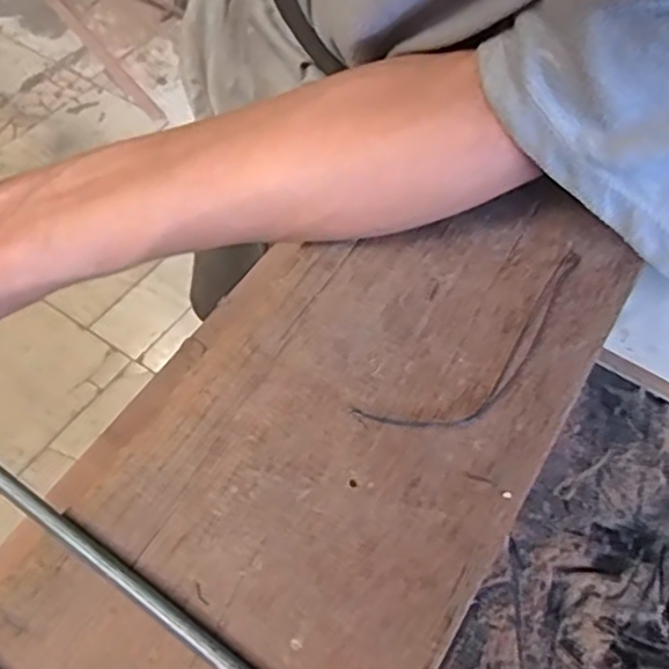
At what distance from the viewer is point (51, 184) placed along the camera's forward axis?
0.951 feet

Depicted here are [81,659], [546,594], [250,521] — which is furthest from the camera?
[546,594]

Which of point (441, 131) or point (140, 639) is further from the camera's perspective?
point (441, 131)

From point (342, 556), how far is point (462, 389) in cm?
8.1

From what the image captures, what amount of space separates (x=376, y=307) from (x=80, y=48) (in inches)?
82.98

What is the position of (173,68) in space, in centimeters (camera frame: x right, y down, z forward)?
(-46.7, -76.8, 206.5)

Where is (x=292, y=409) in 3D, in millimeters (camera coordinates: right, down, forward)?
(-16, 29, 273)

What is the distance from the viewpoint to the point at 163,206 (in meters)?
0.281

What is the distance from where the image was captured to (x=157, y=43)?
2.124 m

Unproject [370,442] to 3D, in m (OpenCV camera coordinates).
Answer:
(0.014, 0.041, 0.268)

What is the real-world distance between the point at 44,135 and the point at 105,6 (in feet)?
1.989

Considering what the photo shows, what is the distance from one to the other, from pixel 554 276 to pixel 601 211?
4.5 cm

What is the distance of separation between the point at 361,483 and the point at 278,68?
10.67 inches

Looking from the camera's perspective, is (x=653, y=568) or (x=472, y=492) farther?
(x=653, y=568)

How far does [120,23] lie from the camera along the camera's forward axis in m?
2.174

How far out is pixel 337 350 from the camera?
0.287 meters

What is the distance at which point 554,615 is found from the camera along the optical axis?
1.245ft

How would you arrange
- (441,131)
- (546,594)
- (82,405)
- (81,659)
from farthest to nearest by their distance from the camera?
(82,405) > (546,594) > (441,131) > (81,659)

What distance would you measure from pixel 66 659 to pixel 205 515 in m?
0.060

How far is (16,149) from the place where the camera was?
1.856 meters

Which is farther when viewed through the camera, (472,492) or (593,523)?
(593,523)

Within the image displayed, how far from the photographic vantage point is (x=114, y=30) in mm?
2152

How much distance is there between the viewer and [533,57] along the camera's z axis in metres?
0.255
